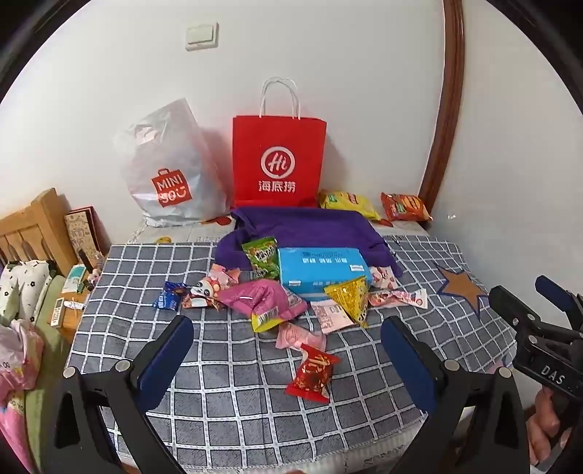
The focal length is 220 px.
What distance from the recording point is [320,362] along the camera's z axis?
0.26 m

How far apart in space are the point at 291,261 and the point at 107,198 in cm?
71.4

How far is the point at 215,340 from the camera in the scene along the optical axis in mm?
299

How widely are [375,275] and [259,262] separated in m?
0.23

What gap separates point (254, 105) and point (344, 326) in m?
0.58

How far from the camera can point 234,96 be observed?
0.48m

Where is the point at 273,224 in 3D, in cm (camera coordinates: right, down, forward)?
(-3.7, -7.3, 57.1)

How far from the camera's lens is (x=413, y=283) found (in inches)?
16.59

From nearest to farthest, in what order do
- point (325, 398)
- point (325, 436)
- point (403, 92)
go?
point (325, 436) → point (325, 398) → point (403, 92)

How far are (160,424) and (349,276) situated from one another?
1.176 feet

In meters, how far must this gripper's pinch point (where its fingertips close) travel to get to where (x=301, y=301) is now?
0.22

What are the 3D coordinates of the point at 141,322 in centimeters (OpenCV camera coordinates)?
(-24.3, 11.4, 30.1)

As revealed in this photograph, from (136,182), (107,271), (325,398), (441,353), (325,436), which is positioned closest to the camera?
(325,436)

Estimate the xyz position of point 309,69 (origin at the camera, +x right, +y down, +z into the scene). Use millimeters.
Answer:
(59, -503, 460)

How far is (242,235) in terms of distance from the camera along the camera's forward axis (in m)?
0.48

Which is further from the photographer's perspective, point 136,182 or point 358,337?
point 136,182

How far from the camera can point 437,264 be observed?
0.49 meters

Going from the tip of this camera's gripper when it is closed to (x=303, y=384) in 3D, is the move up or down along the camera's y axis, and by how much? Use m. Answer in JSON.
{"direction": "down", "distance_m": 0.129}

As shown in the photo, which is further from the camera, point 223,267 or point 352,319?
point 223,267

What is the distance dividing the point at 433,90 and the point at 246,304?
34.20 inches

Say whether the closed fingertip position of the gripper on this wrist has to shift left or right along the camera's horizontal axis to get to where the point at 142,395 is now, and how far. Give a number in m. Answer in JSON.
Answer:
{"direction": "left", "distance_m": 0.050}

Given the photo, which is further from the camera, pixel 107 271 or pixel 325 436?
pixel 107 271

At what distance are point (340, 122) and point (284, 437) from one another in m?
0.73

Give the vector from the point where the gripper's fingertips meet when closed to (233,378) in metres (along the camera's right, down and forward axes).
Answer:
(-0.070, 0.125, 0.118)

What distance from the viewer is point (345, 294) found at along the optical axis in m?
0.34

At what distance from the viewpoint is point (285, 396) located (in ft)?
0.79

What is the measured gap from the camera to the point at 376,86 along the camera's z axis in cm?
50.0
